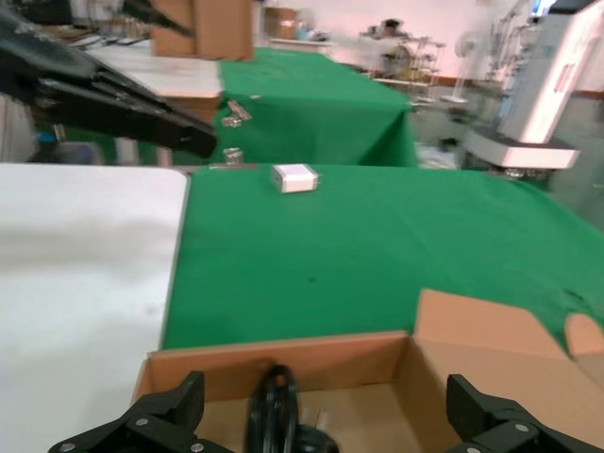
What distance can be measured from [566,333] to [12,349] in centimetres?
46.6

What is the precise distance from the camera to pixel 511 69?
553.7 centimetres

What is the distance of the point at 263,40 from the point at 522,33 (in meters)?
4.03

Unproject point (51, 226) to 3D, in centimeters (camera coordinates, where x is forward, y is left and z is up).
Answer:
(42.0, 29.0, 0.3)

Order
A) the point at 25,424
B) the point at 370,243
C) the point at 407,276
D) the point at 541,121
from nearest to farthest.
the point at 25,424
the point at 407,276
the point at 370,243
the point at 541,121

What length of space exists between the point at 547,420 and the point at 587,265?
1.045ft

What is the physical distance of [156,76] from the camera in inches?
44.41

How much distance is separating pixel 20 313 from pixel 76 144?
1776 mm

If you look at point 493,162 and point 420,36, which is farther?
point 420,36

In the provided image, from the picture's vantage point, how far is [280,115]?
1050 millimetres

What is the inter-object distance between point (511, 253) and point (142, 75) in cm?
111.3

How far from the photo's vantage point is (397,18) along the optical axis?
4957 millimetres

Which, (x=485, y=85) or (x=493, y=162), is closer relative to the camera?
(x=493, y=162)

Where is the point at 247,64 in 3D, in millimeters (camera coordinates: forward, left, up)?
(1461, 223, 652)

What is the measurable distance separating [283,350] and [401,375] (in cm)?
9.4

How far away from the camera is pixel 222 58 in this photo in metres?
1.52

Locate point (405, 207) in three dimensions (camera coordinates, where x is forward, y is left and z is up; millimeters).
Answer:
(557, -153, 33)

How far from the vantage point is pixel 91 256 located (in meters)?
0.38

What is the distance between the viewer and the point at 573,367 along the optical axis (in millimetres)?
313

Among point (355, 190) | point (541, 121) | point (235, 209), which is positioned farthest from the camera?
point (541, 121)

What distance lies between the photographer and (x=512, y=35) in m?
5.37

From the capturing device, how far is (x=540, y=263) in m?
0.46

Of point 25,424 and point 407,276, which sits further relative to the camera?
point 407,276
